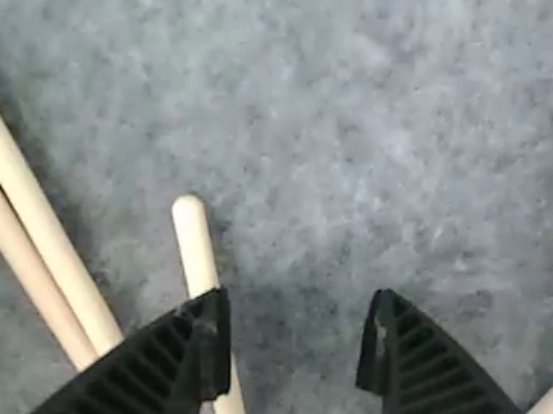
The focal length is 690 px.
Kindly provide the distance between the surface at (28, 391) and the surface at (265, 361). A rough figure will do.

~5 centimeters

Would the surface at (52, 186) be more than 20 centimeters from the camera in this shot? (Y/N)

N

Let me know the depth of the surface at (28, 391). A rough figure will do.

That's 14 centimeters.

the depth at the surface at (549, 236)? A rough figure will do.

About 13 centimeters from the camera.

